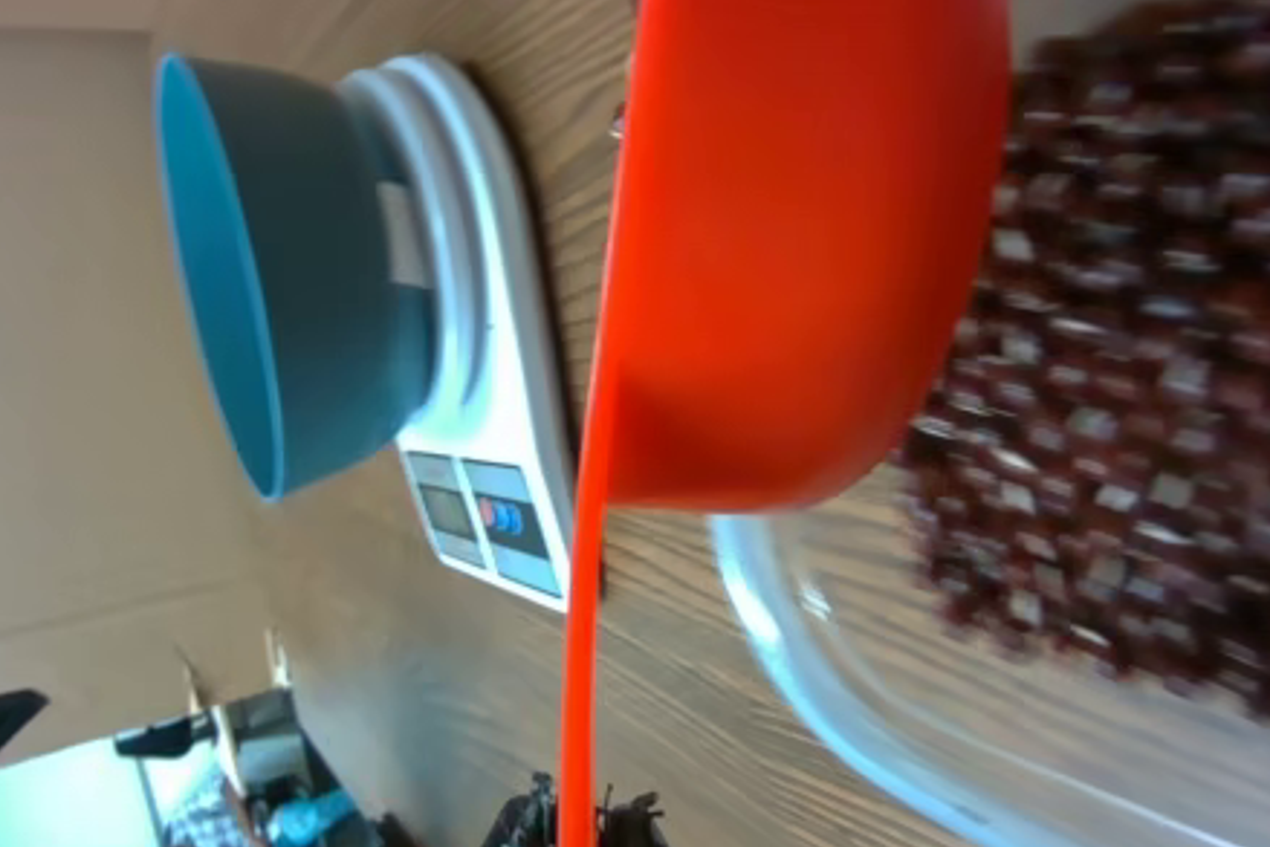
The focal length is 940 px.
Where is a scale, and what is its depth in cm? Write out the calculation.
Position in the image: (481, 440)
Opposite edges: (421, 57), (507, 588)
Size in pixels = √((507 − 421)² + (588 − 57)²) = 538 px
Physical size ≈ 21.3 cm
Distance = focal length × physical size / size in pixels = 940 × 21.3 / 538 = 37.2 cm
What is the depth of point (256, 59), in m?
0.642
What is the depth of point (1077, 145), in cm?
12.7
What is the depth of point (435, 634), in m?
0.578
